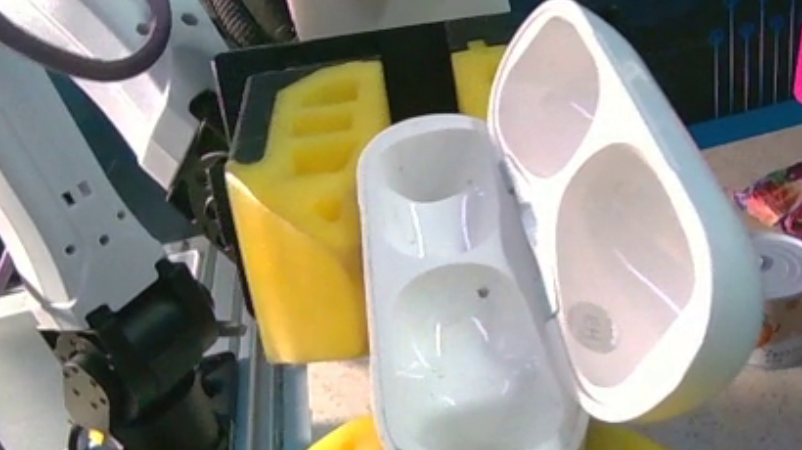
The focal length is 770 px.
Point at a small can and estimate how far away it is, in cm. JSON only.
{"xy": [789, 263], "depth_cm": 51.4}
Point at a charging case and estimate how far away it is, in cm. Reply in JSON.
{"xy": [564, 276], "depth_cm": 8.2}
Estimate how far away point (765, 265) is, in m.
0.517
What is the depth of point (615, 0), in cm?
78.3
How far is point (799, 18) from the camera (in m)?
0.845
